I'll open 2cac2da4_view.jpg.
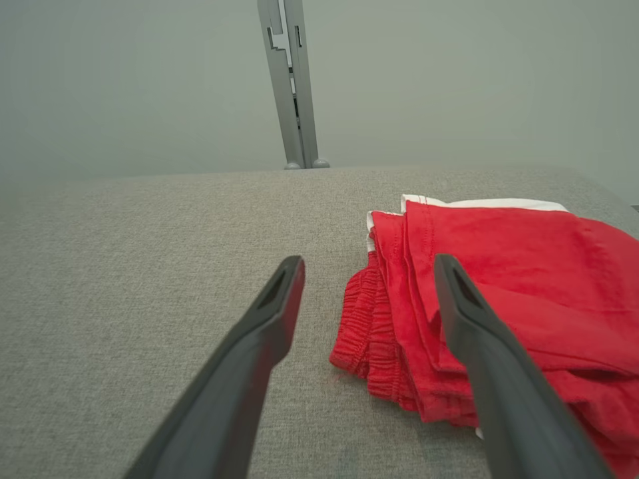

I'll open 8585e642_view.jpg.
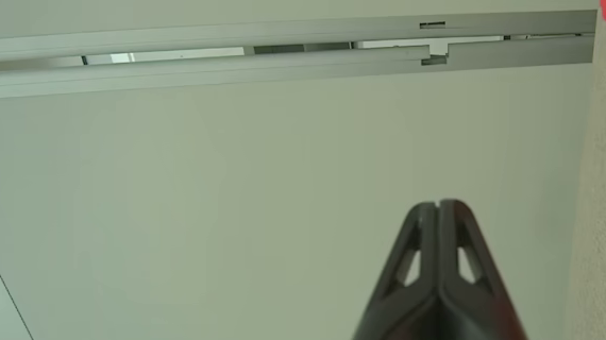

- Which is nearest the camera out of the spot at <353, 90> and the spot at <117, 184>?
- The spot at <353, 90>
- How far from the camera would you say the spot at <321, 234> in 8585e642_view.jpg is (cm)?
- 77.4 cm
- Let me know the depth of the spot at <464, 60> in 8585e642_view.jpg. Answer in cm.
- 63.1 cm
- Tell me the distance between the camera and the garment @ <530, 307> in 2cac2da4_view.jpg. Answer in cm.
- 14.1 cm
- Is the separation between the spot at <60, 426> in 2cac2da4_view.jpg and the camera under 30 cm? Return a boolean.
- True
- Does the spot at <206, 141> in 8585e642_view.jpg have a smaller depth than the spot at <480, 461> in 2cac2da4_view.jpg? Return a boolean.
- False
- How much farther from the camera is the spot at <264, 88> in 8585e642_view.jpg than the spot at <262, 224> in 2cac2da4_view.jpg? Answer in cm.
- 38.0 cm
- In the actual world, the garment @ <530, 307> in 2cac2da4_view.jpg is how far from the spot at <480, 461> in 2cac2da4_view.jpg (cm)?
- 8.2 cm
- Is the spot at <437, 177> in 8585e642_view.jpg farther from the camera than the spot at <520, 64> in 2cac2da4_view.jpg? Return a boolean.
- True
